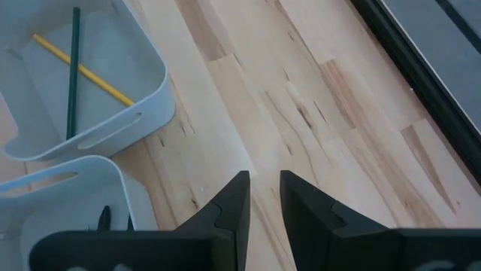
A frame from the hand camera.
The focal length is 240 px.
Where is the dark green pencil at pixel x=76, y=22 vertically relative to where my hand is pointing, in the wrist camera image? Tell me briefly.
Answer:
Should be 8.3cm up.
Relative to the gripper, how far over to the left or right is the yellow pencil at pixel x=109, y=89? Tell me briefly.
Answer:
Roughly 16.2cm left.
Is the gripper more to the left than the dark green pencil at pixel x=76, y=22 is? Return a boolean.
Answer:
false
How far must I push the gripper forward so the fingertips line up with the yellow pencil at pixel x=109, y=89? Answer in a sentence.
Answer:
The yellow pencil at pixel x=109, y=89 is 18.3cm ahead.
